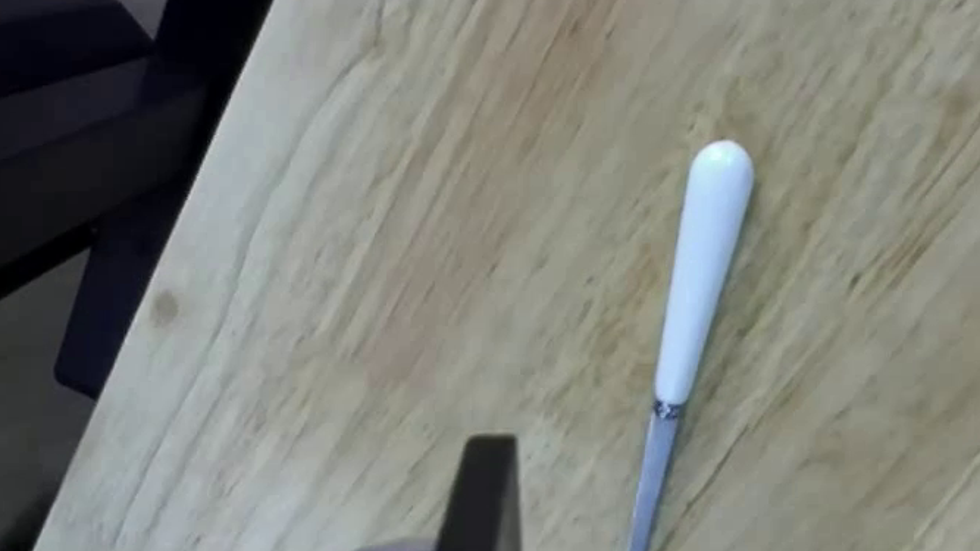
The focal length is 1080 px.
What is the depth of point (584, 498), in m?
0.268
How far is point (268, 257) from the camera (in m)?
0.249
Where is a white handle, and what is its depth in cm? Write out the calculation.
Location: (720, 166)
Edge pixels: (680, 402), (727, 141)
Span in the image = sqrt((727 - 680)^2 + (402 - 141)^2) = 265 px
Physical span ≈ 6.0 cm
Depth = focal length * physical span / span in the image = 1080 * 6.0 / 265 = 24.5 cm
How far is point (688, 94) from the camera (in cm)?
23.0
